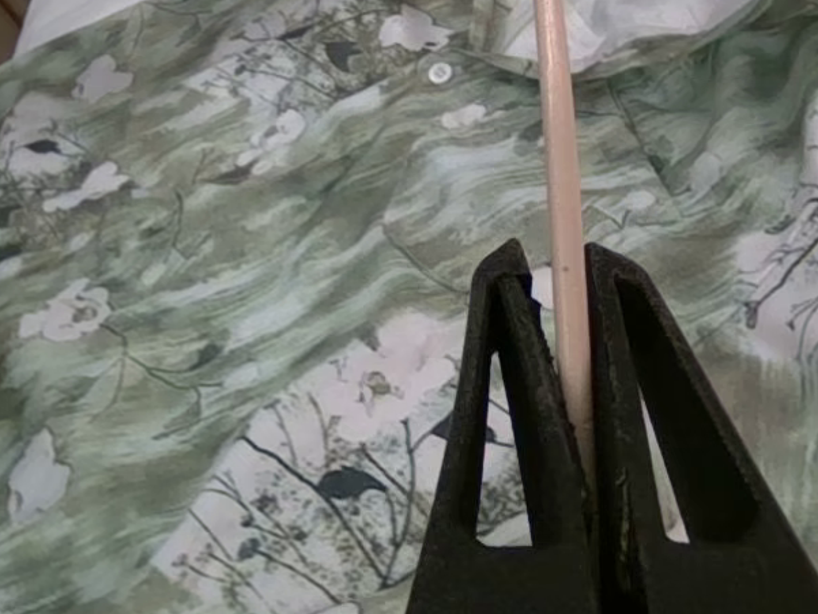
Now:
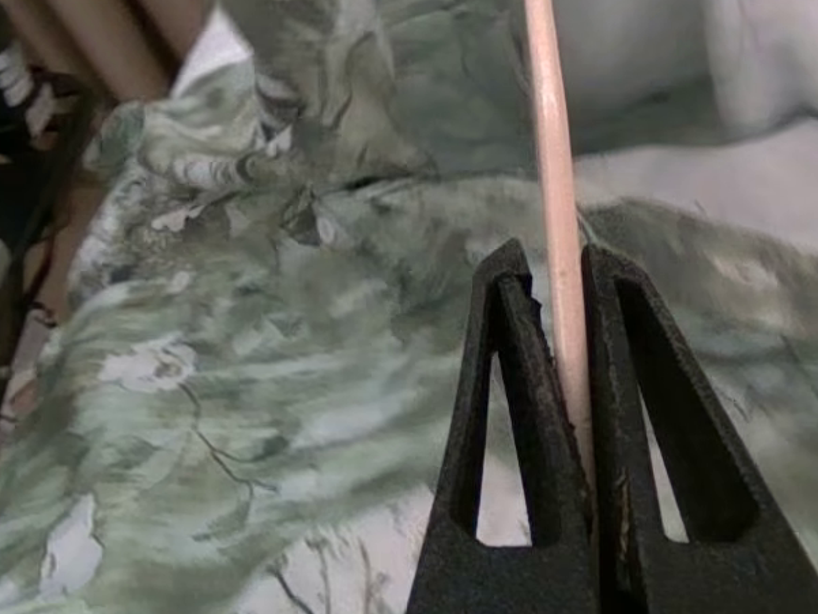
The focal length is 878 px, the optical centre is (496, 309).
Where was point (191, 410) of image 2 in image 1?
[118, 342]
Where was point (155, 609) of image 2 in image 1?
[136, 497]
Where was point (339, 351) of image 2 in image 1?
[246, 265]
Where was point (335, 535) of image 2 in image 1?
[285, 394]
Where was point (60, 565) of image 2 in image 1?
[27, 496]
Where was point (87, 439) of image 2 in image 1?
[25, 389]
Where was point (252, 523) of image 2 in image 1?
[207, 415]
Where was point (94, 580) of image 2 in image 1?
[69, 492]
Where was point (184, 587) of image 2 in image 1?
[157, 474]
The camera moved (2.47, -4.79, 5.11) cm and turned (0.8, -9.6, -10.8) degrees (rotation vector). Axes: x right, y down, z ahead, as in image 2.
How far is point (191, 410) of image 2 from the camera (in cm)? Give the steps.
Match in image 1: (118, 342)
Lens distortion: small
With the camera's turn undone = (118, 342) rotated by (-0.8, 9.6, 10.8) degrees = (281, 298)
Disparity in y = 298 - 410 = -112 px
Pixels from centre = 298 - 309 = -11 px
Depth = (focal length · move down - pixels from centre · move ahead) / disparity = (878 · (-4.79) - (-11) · 5.11) / (-112) = (-4205.62 - (-56.21)) / (-112) = -4149.41 / (-112) = 37.0 cm
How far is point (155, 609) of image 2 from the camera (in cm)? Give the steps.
Match in image 1: (136, 497)
Lens distortion: small
With the camera's turn undone = (136, 497) rotated by (-0.8, 9.6, 10.8) degrees = (269, 445)
Disparity in y = 445 - 609 = -164 px
Pixels from centre = 445 - 309 = 136 px
Depth = (focal length · move down - pixels from centre · move ahead) / disparity = (878 · (-4.79) - 136 · 5.11) / (-164) = (-4205.62 - 694.96) / (-164) = -4900.58 / (-164) = 29.9 cm
